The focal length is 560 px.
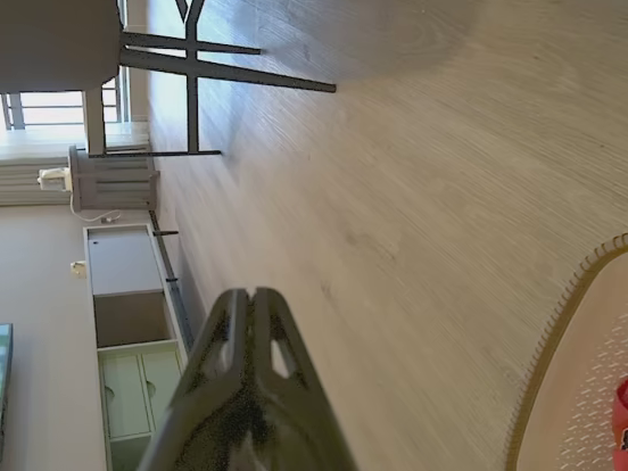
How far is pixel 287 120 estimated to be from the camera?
1.39m

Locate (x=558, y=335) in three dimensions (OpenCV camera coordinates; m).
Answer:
(0.172, 0.070, 0.423)

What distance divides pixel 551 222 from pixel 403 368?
0.42 m

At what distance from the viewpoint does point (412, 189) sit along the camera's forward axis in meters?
0.90

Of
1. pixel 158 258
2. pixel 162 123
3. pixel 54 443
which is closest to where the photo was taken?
pixel 54 443

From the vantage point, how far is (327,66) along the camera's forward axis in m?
1.15

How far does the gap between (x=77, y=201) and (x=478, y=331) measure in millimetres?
3356

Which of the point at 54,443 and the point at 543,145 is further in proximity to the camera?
the point at 54,443

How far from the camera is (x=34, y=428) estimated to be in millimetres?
2243

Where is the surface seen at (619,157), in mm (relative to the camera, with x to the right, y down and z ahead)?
(285, -74, 557)

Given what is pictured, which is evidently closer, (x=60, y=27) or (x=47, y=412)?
(x=60, y=27)

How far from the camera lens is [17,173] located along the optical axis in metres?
3.68

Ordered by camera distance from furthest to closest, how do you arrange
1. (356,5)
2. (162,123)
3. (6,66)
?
(162,123) → (356,5) → (6,66)

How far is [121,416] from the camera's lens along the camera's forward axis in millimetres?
1906

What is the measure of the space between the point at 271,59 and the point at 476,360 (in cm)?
97.4

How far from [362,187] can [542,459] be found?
64.0cm

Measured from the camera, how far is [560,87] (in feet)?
2.02

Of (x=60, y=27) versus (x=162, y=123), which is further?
(x=162, y=123)

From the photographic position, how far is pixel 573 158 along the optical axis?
606mm

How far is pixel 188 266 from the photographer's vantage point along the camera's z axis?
9.402 ft

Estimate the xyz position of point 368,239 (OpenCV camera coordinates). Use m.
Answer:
(0.096, 0.007, 1.052)

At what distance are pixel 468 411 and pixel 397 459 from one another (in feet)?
0.86

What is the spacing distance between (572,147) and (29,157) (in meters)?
3.80
